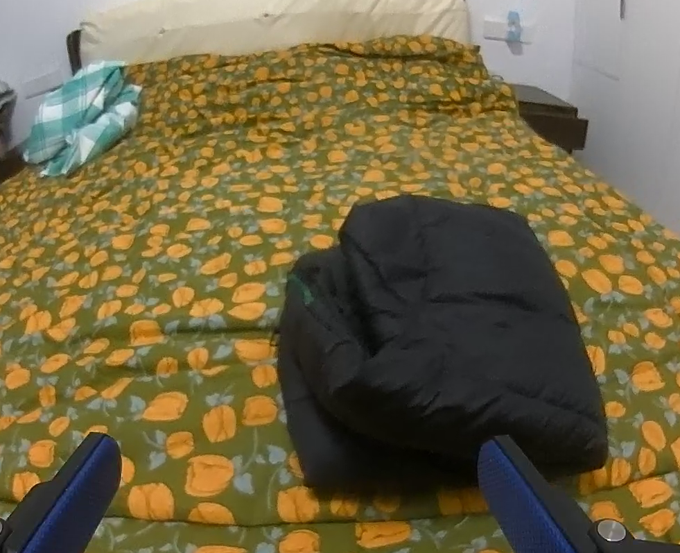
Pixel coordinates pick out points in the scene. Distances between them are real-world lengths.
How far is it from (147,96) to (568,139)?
1.62 metres

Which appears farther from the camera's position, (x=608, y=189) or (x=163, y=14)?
(x=163, y=14)

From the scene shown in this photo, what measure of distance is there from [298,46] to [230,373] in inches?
53.86

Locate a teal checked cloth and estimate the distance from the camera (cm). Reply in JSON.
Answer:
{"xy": [78, 116], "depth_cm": 120.5}

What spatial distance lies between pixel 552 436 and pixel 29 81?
2.35 m

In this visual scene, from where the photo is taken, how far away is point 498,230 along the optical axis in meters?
0.45

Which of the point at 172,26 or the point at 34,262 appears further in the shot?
the point at 172,26

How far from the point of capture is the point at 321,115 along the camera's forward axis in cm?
120.0

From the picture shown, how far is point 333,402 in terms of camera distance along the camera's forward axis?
261 mm

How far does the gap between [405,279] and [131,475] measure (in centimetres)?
31.4

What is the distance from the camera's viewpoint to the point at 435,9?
1449mm

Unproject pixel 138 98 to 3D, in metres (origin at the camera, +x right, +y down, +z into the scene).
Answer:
(-0.715, -0.669, 1.348)

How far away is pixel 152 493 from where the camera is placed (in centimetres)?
32.6

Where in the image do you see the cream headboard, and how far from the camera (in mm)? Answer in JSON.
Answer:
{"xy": [272, 13], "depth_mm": 1406}

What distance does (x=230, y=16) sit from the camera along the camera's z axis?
1.40 meters

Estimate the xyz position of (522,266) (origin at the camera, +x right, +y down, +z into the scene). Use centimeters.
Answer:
(18.5, -1.3, 40.6)

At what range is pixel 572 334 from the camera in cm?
35.2

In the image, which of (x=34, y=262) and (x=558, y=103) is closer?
(x=34, y=262)

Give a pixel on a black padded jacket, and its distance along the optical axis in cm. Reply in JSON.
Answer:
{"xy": [439, 334], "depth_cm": 31.6}

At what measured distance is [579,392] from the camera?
296 mm
